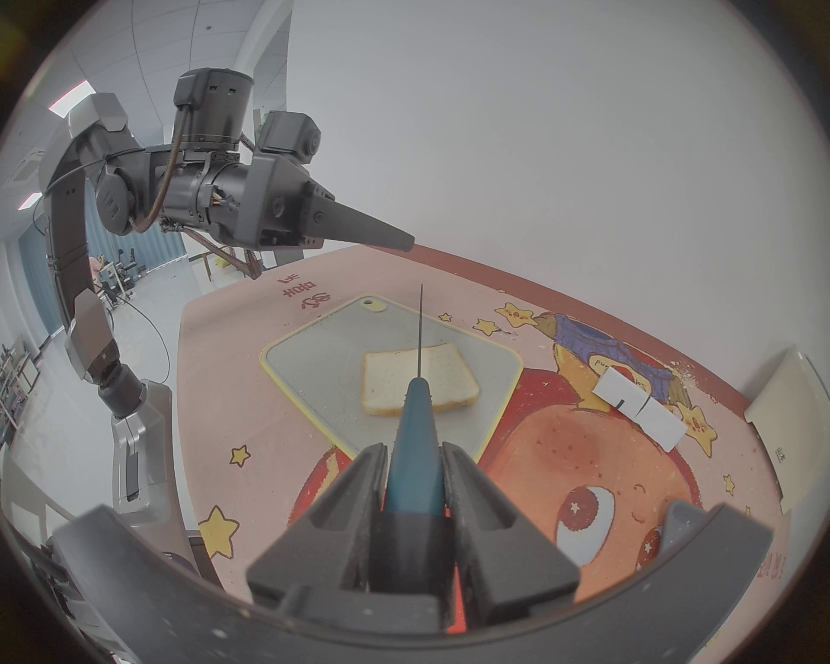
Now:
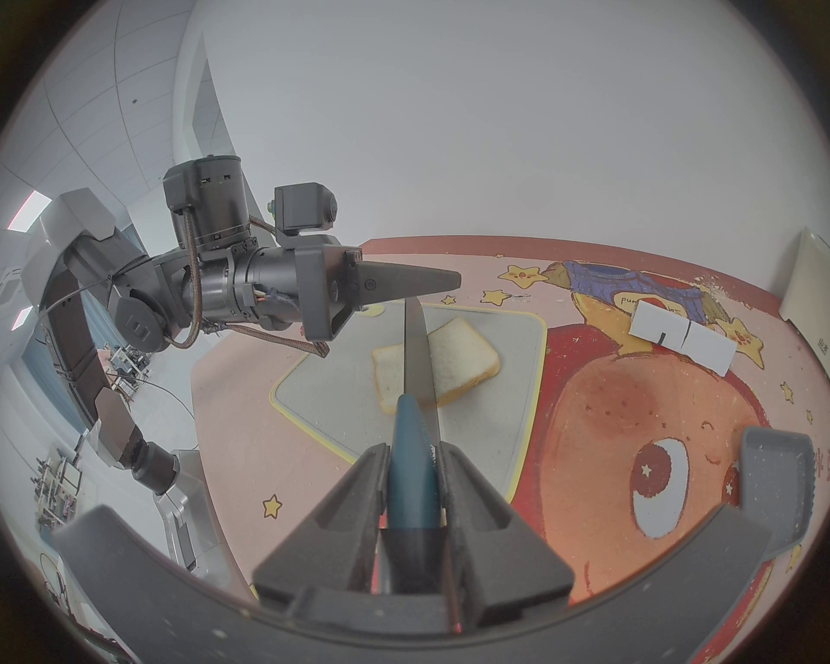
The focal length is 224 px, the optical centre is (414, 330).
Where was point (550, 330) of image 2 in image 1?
[525, 369]
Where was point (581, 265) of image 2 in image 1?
[570, 321]
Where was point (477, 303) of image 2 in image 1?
[469, 328]
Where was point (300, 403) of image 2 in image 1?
[288, 370]
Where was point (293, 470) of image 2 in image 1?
[269, 427]
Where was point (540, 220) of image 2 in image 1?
[548, 270]
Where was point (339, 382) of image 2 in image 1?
[330, 361]
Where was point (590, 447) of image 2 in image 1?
[531, 474]
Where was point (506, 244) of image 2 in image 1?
[511, 283]
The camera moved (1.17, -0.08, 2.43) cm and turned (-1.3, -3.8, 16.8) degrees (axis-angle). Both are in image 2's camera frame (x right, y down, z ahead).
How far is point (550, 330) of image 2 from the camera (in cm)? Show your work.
Same point in image 1: (525, 369)
Lens distortion: too large to triangulate
Depth by eye ≈ 20.0 cm
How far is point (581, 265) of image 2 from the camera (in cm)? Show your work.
Same point in image 1: (570, 321)
Lens distortion: too large to triangulate
Depth by eye ≈ 27.3 cm
